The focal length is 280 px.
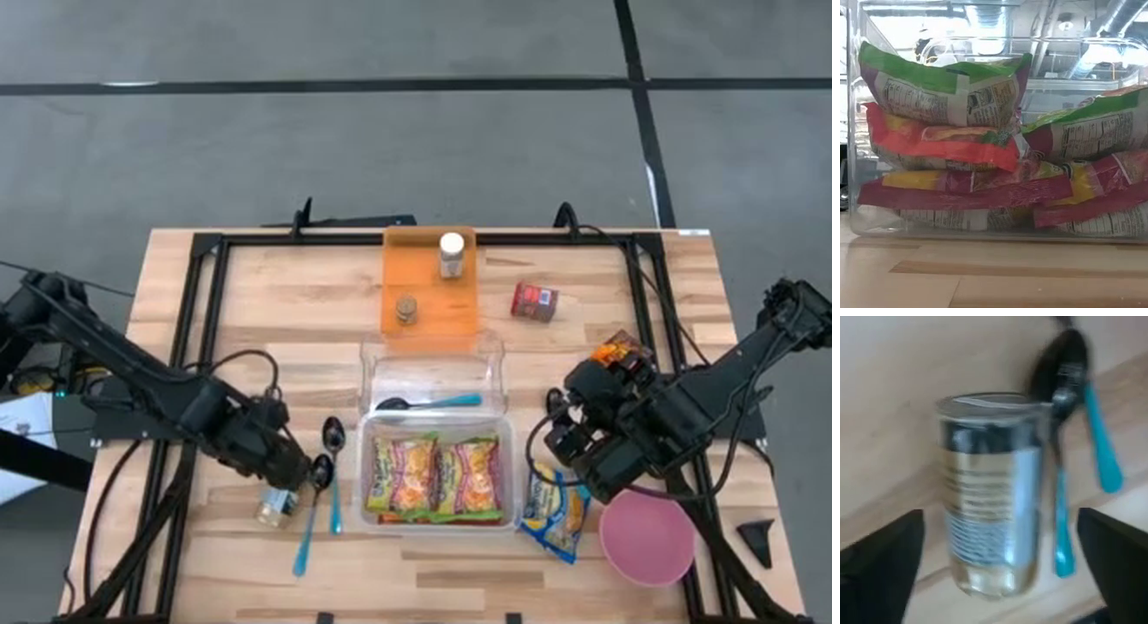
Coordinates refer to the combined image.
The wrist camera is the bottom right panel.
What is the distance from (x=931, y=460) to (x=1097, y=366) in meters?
0.125

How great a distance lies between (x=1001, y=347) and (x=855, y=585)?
146mm

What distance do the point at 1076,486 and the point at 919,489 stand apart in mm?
121

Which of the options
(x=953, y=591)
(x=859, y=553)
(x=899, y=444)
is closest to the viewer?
(x=859, y=553)

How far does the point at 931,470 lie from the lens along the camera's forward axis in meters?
0.182

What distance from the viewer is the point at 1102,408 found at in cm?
19.8

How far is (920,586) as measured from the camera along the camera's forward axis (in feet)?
0.730

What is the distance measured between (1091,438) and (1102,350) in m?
0.059

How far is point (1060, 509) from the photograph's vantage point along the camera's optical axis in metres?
0.224

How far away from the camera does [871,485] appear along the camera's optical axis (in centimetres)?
17.5

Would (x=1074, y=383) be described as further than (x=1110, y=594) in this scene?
Yes

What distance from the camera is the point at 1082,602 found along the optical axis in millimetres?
290

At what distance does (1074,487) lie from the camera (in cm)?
22.2

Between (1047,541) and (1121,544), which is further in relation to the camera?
(1047,541)

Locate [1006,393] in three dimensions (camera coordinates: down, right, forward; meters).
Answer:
(-0.046, 0.007, 0.169)

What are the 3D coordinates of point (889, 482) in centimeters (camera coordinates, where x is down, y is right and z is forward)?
(0.8, -6.8, 17.7)

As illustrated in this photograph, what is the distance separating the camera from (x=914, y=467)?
0.178m
